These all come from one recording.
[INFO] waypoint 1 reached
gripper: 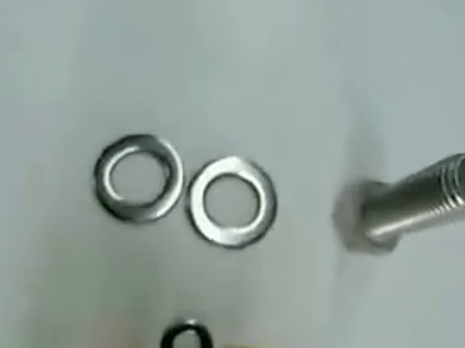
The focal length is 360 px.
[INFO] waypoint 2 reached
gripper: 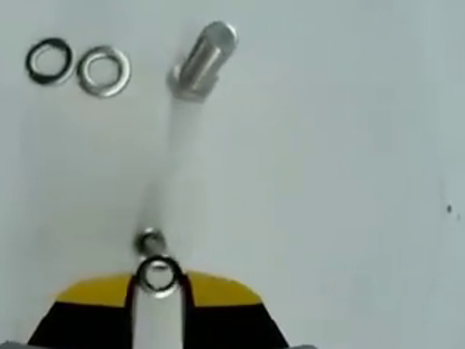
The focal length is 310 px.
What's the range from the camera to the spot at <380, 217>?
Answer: approx. 10in
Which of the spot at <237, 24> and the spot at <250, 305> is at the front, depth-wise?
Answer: the spot at <250, 305>
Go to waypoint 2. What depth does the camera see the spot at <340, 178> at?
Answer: approx. 10in
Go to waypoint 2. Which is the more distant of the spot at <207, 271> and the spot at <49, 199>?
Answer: the spot at <207, 271>
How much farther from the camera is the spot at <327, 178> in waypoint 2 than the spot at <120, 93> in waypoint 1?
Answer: 4in
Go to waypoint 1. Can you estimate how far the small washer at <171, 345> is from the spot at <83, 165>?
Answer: approx. 3in
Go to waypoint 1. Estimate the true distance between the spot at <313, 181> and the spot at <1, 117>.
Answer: approx. 5in
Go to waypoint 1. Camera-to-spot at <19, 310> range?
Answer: approx. 4in
